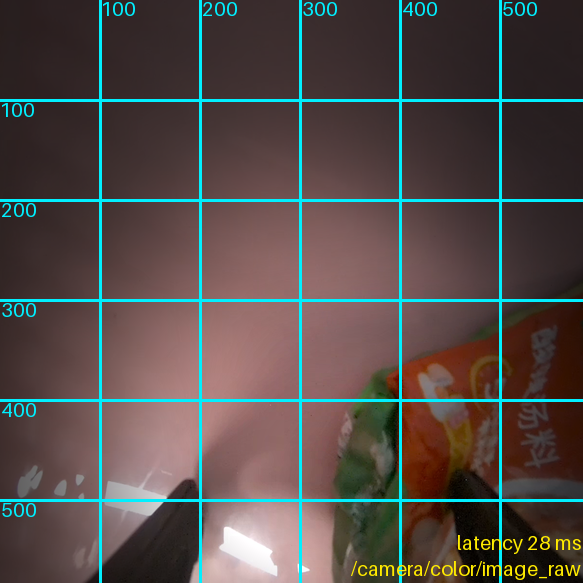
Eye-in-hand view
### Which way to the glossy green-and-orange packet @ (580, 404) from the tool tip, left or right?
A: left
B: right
B: right

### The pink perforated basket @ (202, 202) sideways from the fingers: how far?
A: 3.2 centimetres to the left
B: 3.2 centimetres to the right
A: 3.2 centimetres to the left

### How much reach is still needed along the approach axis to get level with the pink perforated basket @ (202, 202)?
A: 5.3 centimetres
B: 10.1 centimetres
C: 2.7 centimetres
C: 2.7 centimetres

